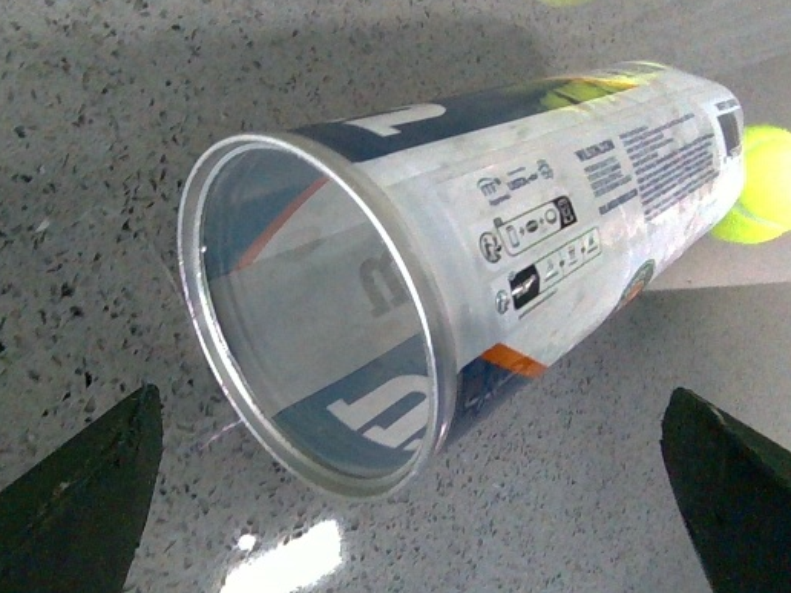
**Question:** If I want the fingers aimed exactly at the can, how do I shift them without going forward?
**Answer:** left 0.005 metres, then up 0.030 metres

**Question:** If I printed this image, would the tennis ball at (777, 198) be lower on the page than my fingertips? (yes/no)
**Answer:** no

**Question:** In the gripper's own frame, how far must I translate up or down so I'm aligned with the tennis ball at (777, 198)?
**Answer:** down 0.053 metres

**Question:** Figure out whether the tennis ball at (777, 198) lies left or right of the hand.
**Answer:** right

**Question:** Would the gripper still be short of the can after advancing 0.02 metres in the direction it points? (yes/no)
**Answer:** no

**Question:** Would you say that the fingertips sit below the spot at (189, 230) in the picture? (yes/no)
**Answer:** yes

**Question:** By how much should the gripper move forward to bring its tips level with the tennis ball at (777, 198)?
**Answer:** 0.227 metres

